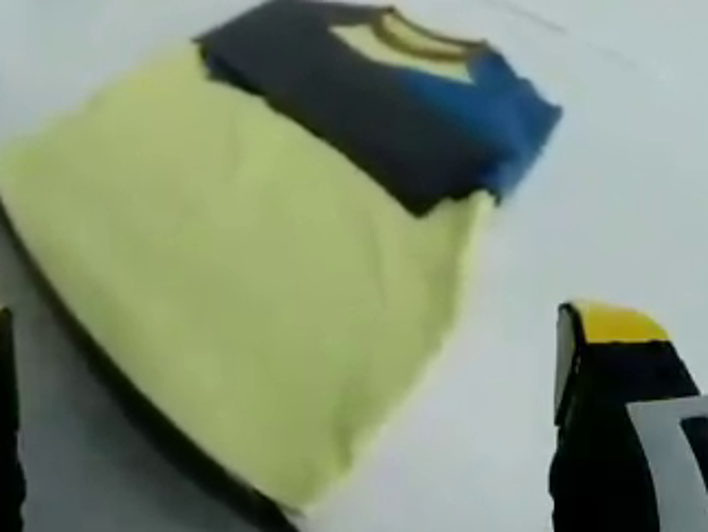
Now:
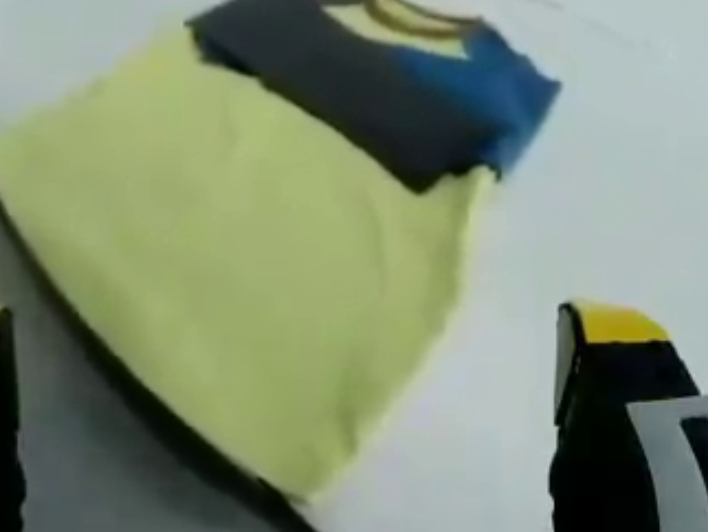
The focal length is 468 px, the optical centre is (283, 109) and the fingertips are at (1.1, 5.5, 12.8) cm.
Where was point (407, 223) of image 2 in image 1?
[408, 246]
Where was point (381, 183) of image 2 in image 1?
[383, 207]
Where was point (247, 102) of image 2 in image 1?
[254, 122]
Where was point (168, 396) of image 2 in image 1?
[167, 406]
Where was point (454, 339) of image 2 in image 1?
[450, 358]
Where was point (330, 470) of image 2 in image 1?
[325, 482]
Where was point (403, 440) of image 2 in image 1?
[401, 450]
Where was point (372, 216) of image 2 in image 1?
[374, 238]
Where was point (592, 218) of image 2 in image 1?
[590, 242]
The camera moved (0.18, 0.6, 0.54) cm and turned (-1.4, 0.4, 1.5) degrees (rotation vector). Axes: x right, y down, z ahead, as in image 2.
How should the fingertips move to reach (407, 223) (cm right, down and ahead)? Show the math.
Match in image 1: (408, 246)
Lens distortion: small
Corrected for the turn = (408, 246) rotated by (1.4, -0.4, -1.5) degrees = (407, 230)
Parallax in y = 230 - 223 = 7 px, too small to triangulate
Depth ≈ 28.4 cm
Right of the camera ≈ 7.9 cm
Down from the camera ≈ 7.2 cm
From the fingertips = (right, down, depth) - fingertips = (7.9, 7.2, 28.4) - (1.1, 5.5, 12.8) = (6.8, 1.7, 15.6) cm
Between the fingers? no
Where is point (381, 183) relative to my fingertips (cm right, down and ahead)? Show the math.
Match in image 1: (383, 207)
Lens distortion: small
Corrected for the turn = (383, 207) rotated by (1.4, -0.4, -1.5) degrees = (381, 192)
Parallax in y = 192 - 183 = 9 px, too small to triangulate
Depth ≈ 31.0 cm
Right of the camera = (x - centre x) × depth / focal length = (381 - 283) × 31.0 / 468 = 6.5 cm
Down from the camera = (y - centre y) × depth / focal length = (183 - 109) × 31.0 / 468 = 4.9 cm
From the fingertips = (right, down, depth) - fingertips = (6.5, 4.9, 31.0) - (1.1, 5.5, 12.8) = (5.4, -0.6, 18.2) cm
Between the fingers? no
